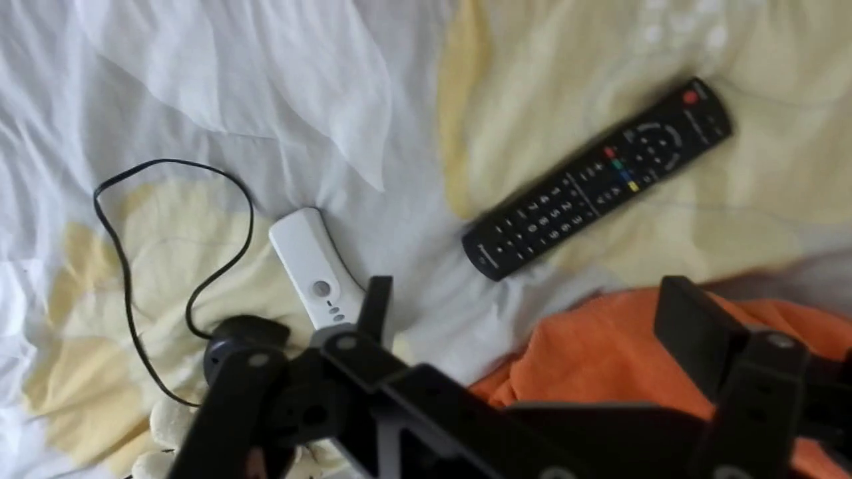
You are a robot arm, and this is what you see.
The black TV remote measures 5.1 centimeters across.
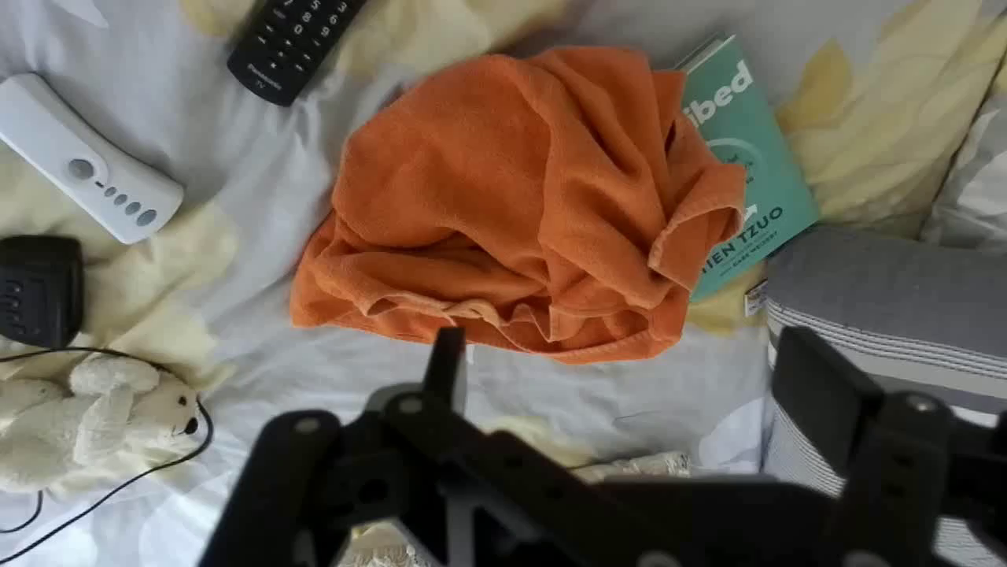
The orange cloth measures 31.3 centimeters across.
